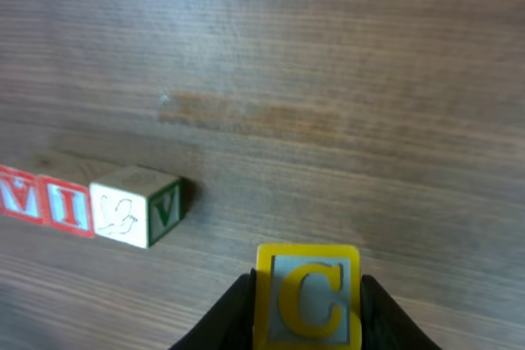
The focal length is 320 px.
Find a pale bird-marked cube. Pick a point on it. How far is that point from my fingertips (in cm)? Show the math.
Where the fingertips would meet: pixel (307, 290), depth: about 9.5 cm
Pale bird-marked cube: pixel (137, 192), depth: about 14.6 cm
Ahead = object depth - fingertip depth = 14.6 - 9.5 = 5.1 cm
Right of the fingertips: about -7.9 cm
Down from the fingertips: about -2.6 cm
Straight-line distance = sqrt(ahead^2 + right^2 + down^2) = sqrt(5.1^2 + (-7.9)^2 + (-2.6)^2) = 9.8 cm
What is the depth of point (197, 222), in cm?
17.8
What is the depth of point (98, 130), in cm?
17.1
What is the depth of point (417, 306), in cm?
16.6
